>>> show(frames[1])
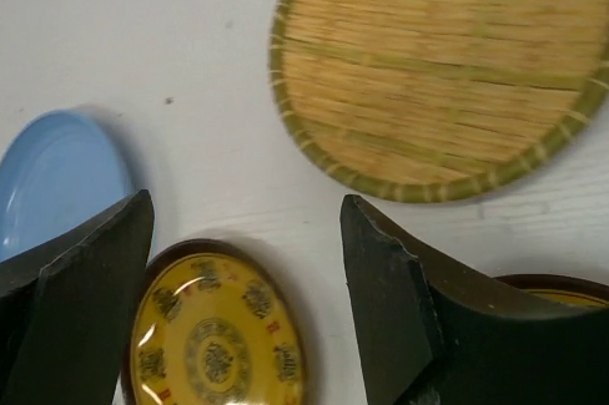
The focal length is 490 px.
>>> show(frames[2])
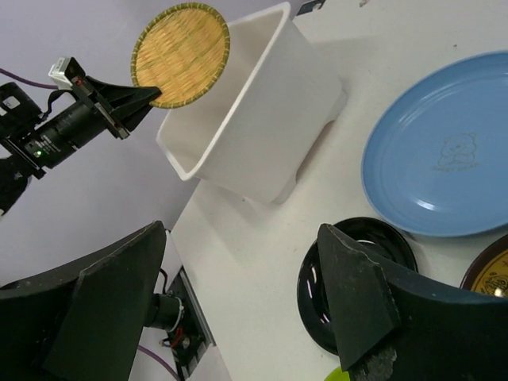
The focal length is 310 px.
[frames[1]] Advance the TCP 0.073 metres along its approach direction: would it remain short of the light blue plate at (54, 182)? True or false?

true

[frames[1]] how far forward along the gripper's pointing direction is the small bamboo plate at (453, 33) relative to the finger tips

0.118 metres forward.

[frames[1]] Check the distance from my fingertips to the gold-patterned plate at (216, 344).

About 0.190 metres straight-line.

